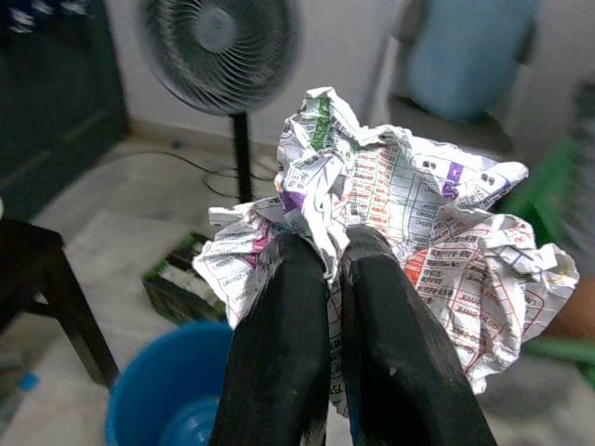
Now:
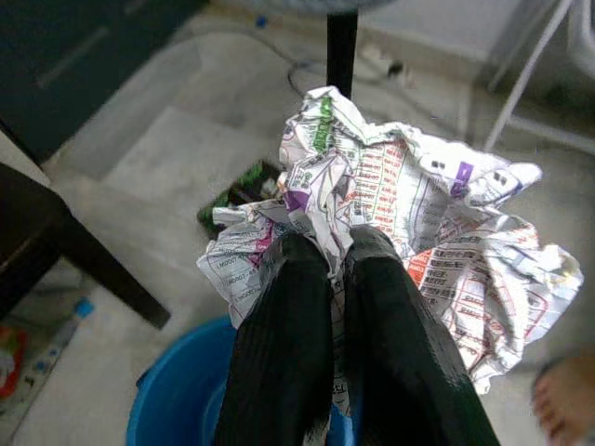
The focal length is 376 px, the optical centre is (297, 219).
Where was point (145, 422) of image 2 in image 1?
[122, 412]
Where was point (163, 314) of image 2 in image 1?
[113, 369]
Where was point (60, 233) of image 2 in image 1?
[58, 260]
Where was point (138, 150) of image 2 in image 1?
[78, 245]
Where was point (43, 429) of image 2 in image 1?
out of view
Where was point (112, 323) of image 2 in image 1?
[60, 392]
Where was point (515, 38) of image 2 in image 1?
hidden
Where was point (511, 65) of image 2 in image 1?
hidden
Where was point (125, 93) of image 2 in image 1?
[61, 203]
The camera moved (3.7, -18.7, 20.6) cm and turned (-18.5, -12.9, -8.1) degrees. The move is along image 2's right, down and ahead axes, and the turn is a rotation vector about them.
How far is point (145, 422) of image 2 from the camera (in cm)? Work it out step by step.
Same point in image 1: (122, 412)
Lens distortion: small
Without the rotation = (122, 412) rotated by (18.5, 12.9, 8.1) degrees = (214, 252)
Disparity in y = 252 - 422 = -170 px
Pixels from centre = 252 - 219 = 33 px
Depth = (focal length × move down - pixels from centre × move ahead) / disparity = (376 × (-18.7) - 33 × 20.6) / (-170) = (-7031.2 - 679.8) / (-170) = -7711 / (-170) = 45.4 cm
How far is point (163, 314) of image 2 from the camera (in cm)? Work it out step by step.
Same point in image 1: (113, 369)
Lens distortion: small
Without the rotation = (113, 369) rotated by (18.5, 12.9, 8.1) degrees = (208, 216)
Disparity in y = 216 - 314 = -98 px
Pixels from centre = 216 - 219 = -3 px
Depth = (focal length × move down - pixels from centre × move ahead) / disparity = (376 × (-18.7) - (-3) × 20.6) / (-98) = (-7031.2 - (-61.8)) / (-98) = -6969.4 / (-98) = 71.1 cm
